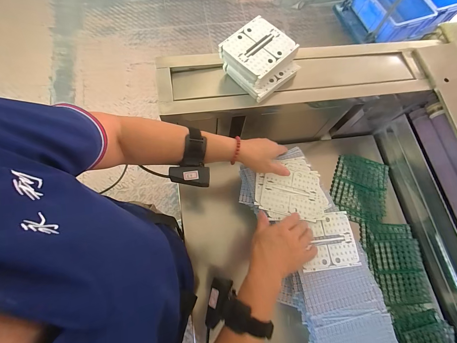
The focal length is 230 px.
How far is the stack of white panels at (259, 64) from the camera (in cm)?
46.4
